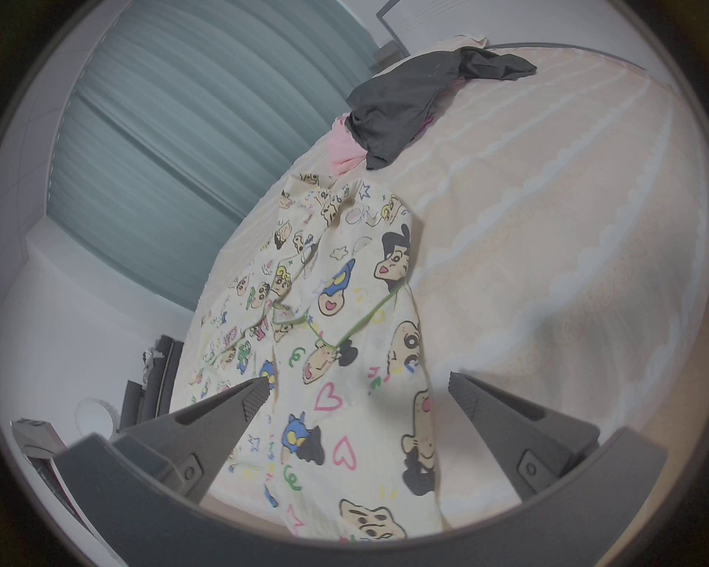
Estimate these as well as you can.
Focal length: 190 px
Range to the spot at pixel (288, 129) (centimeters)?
112.1 centimeters

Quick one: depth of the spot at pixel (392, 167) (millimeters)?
264 millimeters

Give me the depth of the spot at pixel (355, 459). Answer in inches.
3.6 inches

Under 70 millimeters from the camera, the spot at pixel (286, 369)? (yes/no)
No

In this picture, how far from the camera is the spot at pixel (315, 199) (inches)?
13.0 inches

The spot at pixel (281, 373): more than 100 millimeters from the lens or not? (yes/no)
Yes

